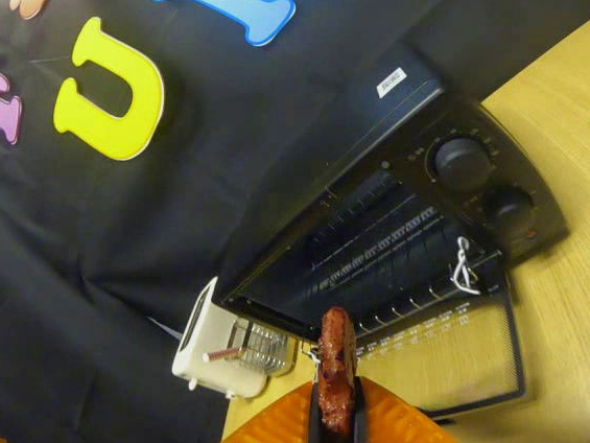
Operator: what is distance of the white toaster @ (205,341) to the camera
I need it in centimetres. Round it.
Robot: 50 cm.
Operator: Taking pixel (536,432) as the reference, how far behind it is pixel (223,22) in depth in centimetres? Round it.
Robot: Just about 31 cm.
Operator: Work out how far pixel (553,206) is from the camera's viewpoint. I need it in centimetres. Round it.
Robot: 19 cm from the camera.
